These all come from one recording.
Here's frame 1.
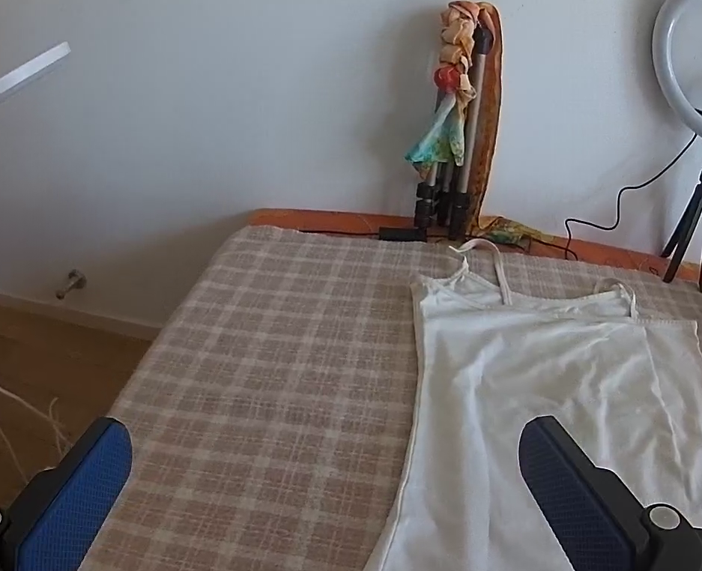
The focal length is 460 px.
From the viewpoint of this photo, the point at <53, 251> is 88 cm away.
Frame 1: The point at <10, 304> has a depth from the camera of 101 cm.
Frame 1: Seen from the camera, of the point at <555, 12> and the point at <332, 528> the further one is the point at <555, 12>.
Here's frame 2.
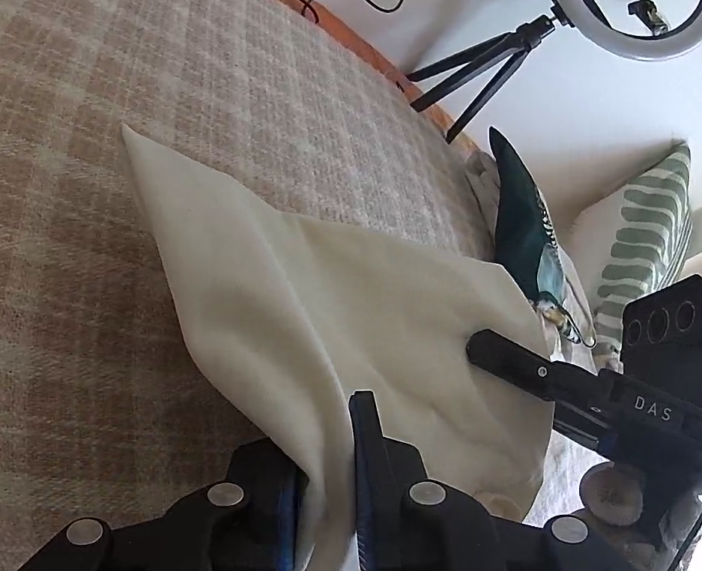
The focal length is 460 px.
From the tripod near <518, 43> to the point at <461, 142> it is 17 cm.
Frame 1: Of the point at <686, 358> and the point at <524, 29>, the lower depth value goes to the point at <686, 358>.
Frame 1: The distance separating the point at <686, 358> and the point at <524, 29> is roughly 47 cm.
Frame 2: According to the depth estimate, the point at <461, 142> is 60 cm from the camera.
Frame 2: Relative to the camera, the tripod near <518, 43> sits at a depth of 46 cm.
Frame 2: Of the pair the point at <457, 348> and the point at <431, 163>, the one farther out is the point at <431, 163>.
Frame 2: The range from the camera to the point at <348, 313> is 18 cm.
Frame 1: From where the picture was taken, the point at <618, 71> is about 53 cm away.
